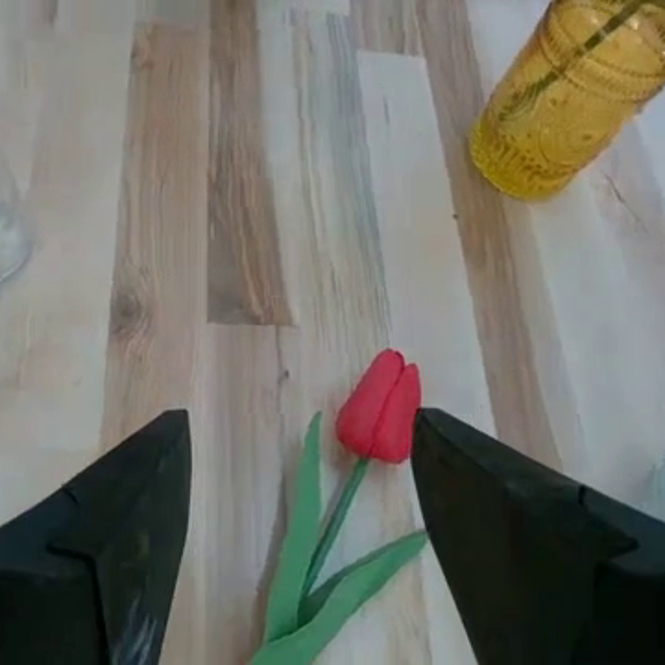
What advance is still needed to bring the fingertips level with the red tulip? Measure in centimetres.

11 centimeters

which direction should the robot hand go, and how much, to face the green stem at pixel (362,460) straight on
Measure in centimetres.

right by 4 centimeters, down by 8 centimeters

With a tolerance of 3 centimeters, is the gripper pointed at the red tulip?

no

If the hand keeps moving straight where it points, how far until the fingertips are level with the green stem at pixel (362,460)? Measure in centimetres.

12 centimeters

how far forward must the claw go to be level with the yellow bottle
Measure in centimetres.

18 centimeters

